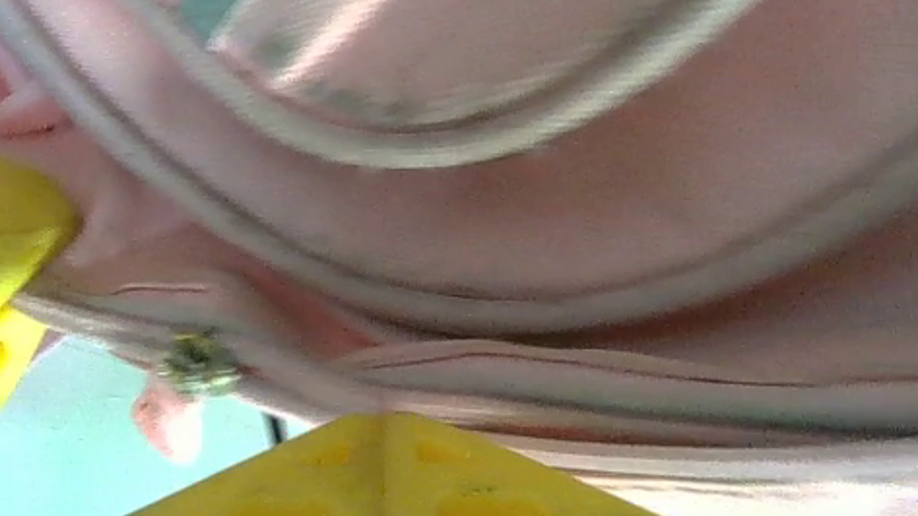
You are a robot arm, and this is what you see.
So is the backpack at (519, 96) left of the fingers, or right of them?
Answer:
Right for the backpack at (519, 96).
If we only count the gripper's forward direction, how far is the backpack at (519, 96) from the fingertips?
Answer:
Roughly 3.0 cm.
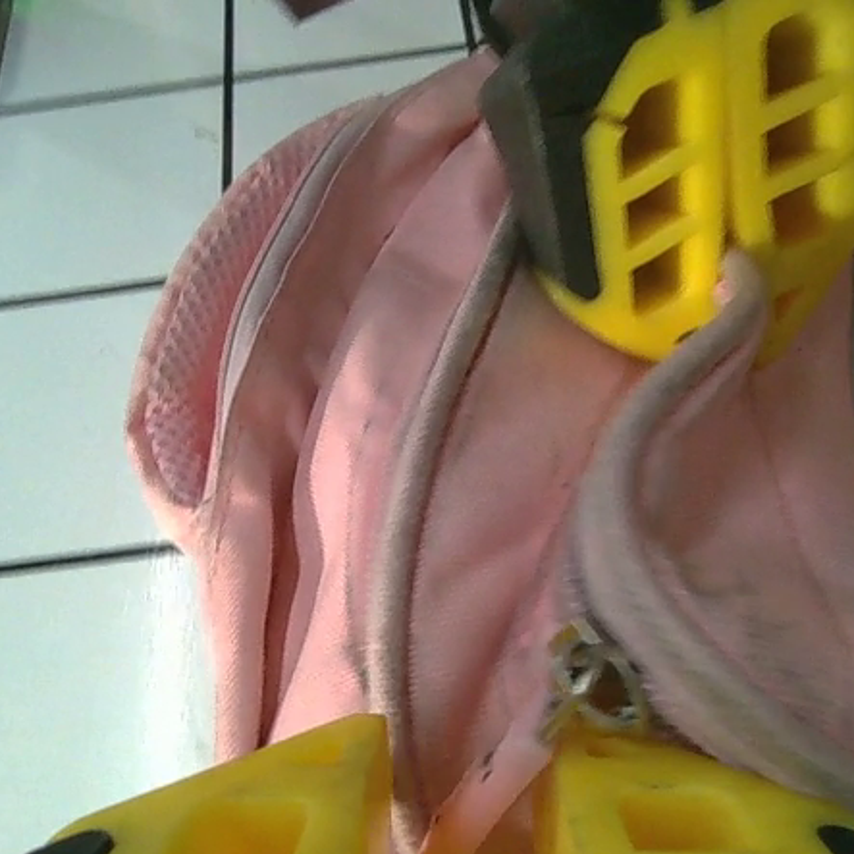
So is the metal zipper slider at (594, 679) left of the fingers, or right of them?
Answer:
Right for the metal zipper slider at (594, 679).
If we only count the gripper's forward direction, how far is the backpack fabric at (461, 482) from the fingertips?
Answer:
Roughly 3.2 cm.
